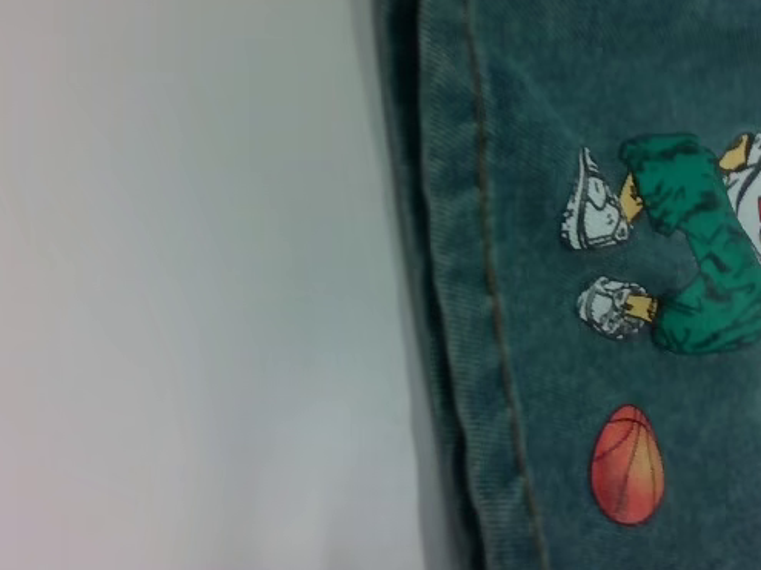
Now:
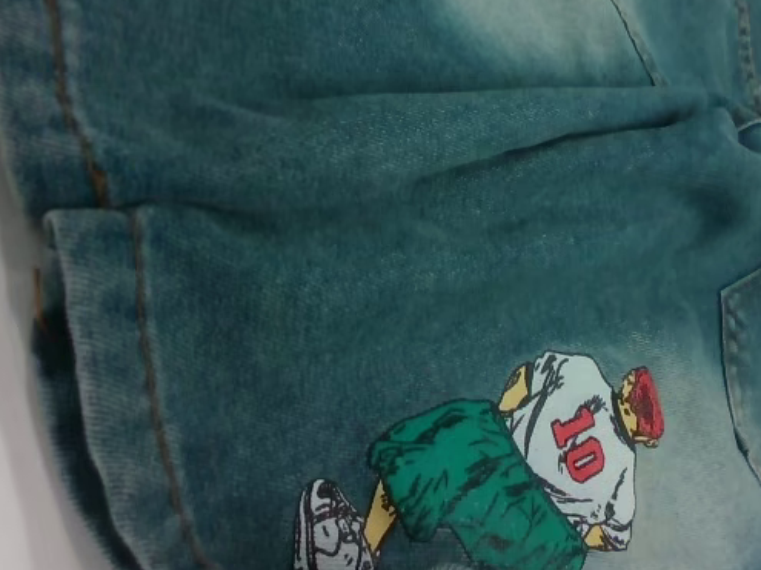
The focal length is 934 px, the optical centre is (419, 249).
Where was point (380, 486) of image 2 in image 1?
[630, 177]
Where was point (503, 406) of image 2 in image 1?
[723, 163]
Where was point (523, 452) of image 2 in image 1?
[734, 210]
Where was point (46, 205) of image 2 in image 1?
out of view
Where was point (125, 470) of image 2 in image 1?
[440, 62]
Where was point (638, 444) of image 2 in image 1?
out of view
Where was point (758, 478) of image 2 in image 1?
out of view
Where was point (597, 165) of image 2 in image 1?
out of view
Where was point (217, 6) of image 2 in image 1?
out of view
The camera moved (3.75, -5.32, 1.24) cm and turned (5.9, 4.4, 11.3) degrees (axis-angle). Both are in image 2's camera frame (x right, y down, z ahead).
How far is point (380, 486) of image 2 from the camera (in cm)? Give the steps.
In image 1: (630, 177)
Lens distortion: small
Without the rotation = (630, 177) rotated by (-5.9, -4.4, -11.3) degrees = (547, 241)
Shift in y = 241 - 486 = -245 px
Pixels from centre = 241 - 249 = -8 px
Depth = (focal length × move down - pixels from centre × move ahead) / shift = (934 × (-5.32) - (-8) × 1.24) / (-245) = (-4968.88 - (-9.92)) / (-245) = -4958.96 / (-245) = 20.2 cm
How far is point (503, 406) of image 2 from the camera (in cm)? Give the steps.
In image 1: (723, 163)
Lens distortion: small
Without the rotation = (723, 163) rotated by (-5.9, -4.4, -11.3) degrees = (631, 210)
Shift in y = 210 - 406 = -196 px
Pixels from centre = 210 - 249 = -39 px
Depth = (focal length × move down - pixels from centre × move ahead) / shift = (934 × (-5.32) - (-39) × 1.24) / (-196) = (-4968.88 - (-48.36)) / (-196) = -4920.52 / (-196) = 25.1 cm
